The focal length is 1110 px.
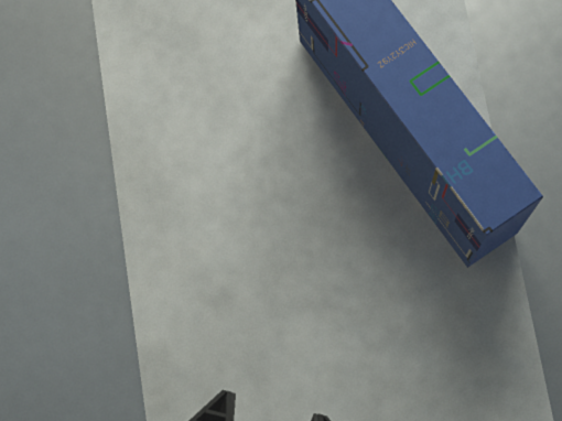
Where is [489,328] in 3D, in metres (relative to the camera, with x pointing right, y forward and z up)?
(0.129, 0.684, -0.073)

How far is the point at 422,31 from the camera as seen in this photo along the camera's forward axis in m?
0.733

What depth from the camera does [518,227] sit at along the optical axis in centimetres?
66.8

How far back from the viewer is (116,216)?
71.6 cm

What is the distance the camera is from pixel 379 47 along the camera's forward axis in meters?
0.632

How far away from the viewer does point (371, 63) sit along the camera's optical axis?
63.0 centimetres

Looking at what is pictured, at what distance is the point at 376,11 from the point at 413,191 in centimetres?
12.2

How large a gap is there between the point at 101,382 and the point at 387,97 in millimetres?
252

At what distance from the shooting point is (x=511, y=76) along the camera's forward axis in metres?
0.724

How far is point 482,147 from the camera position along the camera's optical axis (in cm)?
61.4

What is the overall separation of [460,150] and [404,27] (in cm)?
7.9

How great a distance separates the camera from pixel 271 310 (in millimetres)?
694

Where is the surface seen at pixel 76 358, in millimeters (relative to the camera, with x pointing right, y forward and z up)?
(-129, 695, -94)
